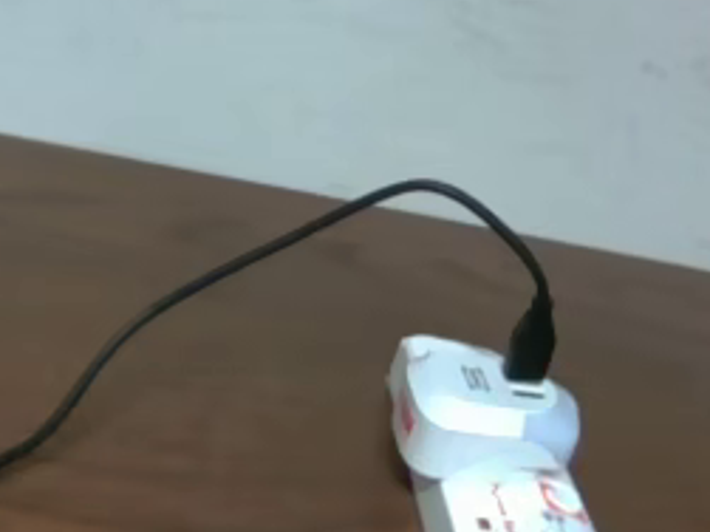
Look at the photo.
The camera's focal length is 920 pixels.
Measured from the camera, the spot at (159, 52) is 58.7 cm away.
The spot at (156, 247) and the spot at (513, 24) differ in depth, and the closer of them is the spot at (156, 247).
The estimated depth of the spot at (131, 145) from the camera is 61.4 cm.
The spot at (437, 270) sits 58.4 cm from the camera.
